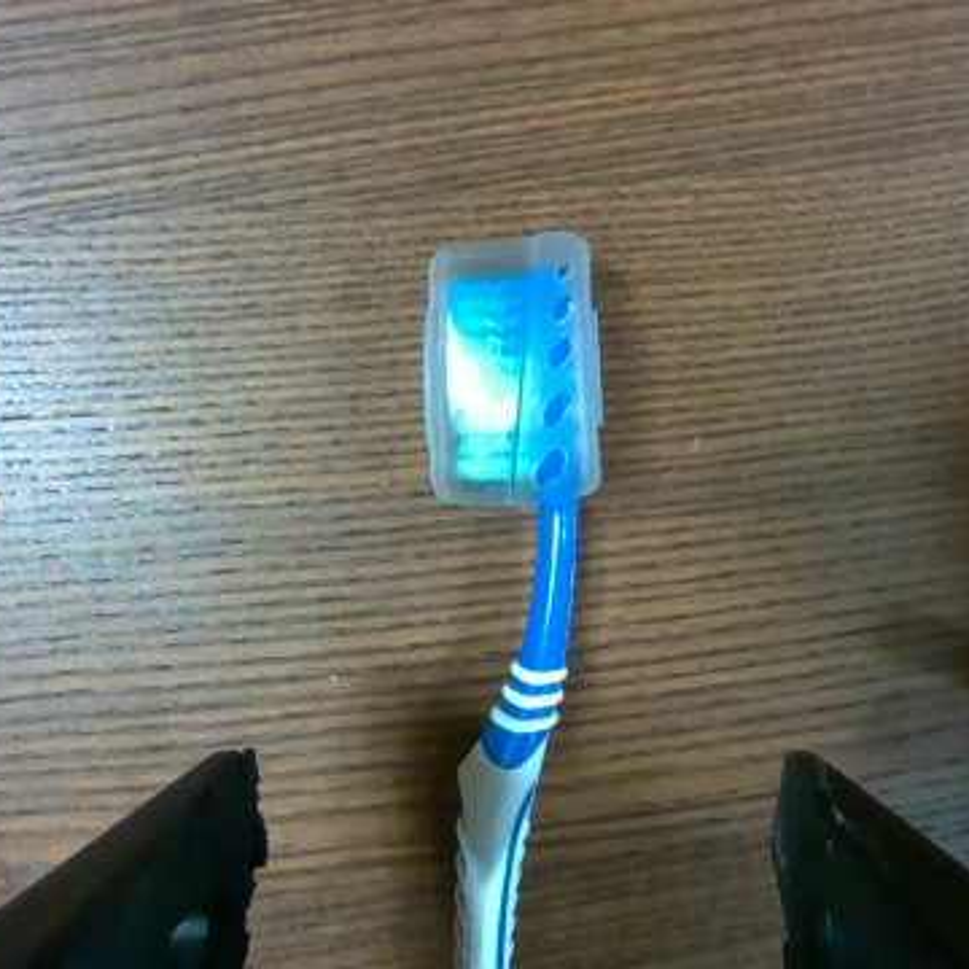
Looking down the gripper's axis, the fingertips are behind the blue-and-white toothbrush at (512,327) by 4.8 centimetres.
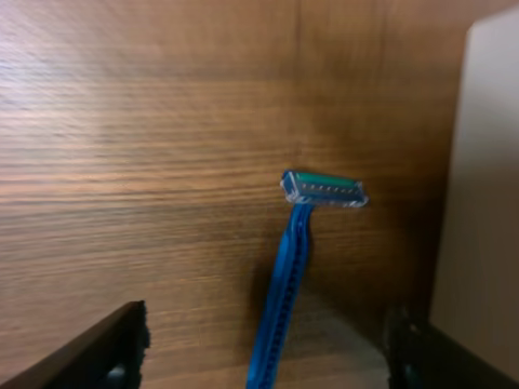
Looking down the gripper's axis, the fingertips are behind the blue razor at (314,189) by 6.2 centimetres.
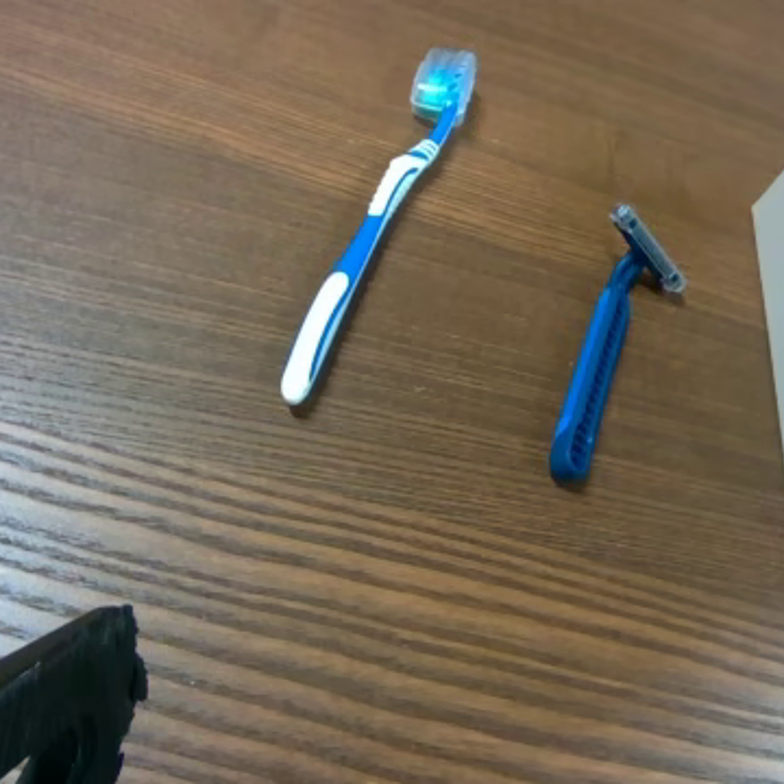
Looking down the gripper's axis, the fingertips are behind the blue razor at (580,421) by 13.3 centimetres.
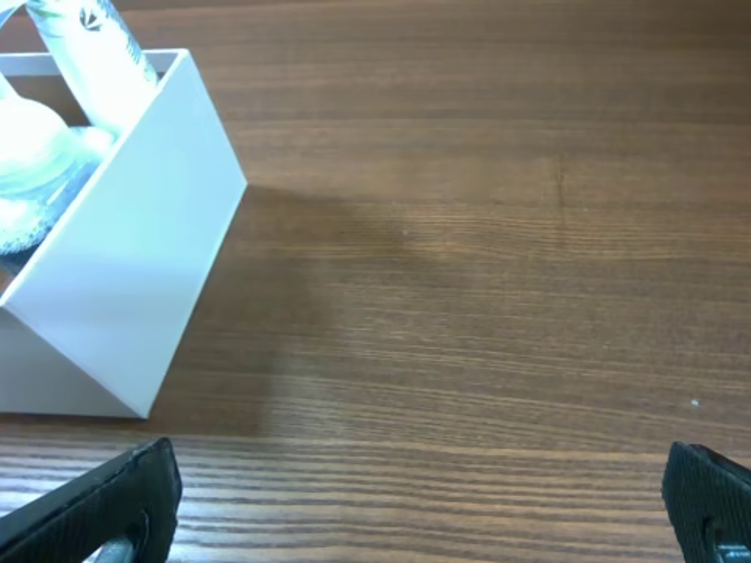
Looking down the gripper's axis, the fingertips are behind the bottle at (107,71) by 18.8 centimetres.
